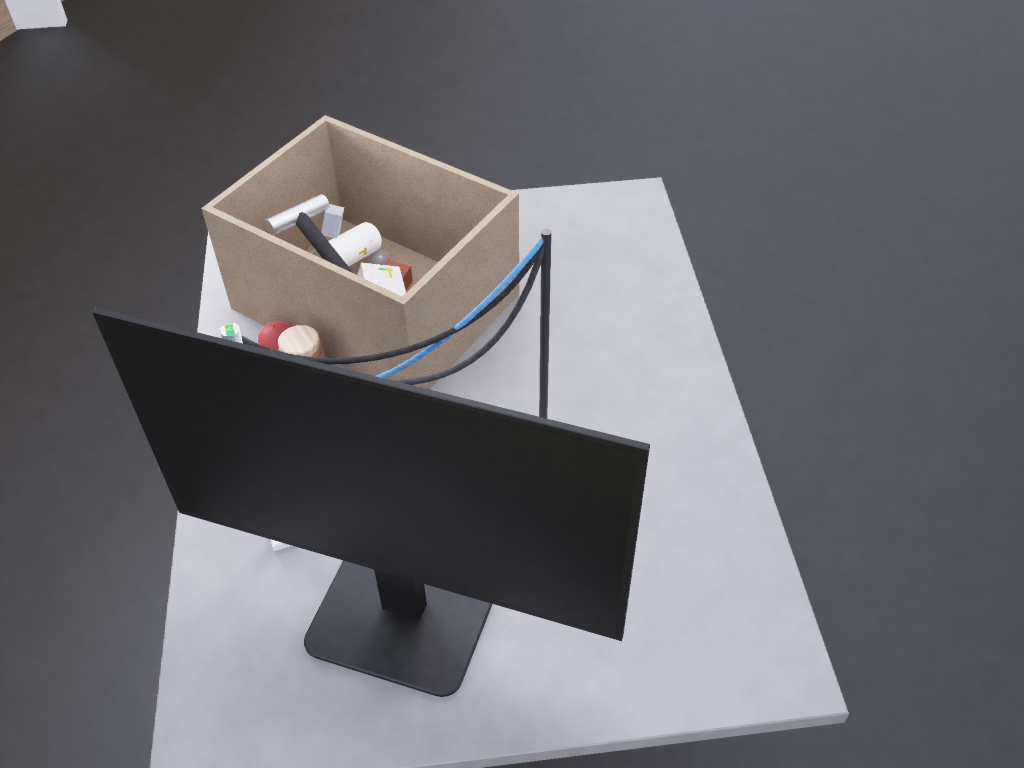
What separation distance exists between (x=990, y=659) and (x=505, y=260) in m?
1.386

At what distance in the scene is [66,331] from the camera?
2.909 m

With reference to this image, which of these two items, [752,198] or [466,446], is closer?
[466,446]

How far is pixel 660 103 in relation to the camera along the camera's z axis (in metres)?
3.606

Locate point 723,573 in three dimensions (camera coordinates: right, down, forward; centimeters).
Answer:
(29.3, 26.3, 145.6)

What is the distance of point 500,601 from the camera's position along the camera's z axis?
127.3 cm

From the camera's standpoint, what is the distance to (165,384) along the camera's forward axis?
3.804ft

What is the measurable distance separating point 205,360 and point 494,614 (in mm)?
550

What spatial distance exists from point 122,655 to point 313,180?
113.7 centimetres

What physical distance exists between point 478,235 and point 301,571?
22.23 inches

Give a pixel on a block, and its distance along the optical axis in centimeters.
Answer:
[332,221], 175.2 centimeters

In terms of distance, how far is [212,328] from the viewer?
5.855 feet

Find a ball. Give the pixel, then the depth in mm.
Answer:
(379, 257), 1841 mm

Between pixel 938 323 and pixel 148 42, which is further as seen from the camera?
pixel 148 42

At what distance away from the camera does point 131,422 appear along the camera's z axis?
2688 millimetres

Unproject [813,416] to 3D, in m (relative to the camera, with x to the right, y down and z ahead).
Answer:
(0.768, 0.083, 2.675)

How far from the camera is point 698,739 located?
1.324 meters

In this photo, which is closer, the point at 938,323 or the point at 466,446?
the point at 466,446

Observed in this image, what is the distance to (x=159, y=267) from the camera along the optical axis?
3.079m
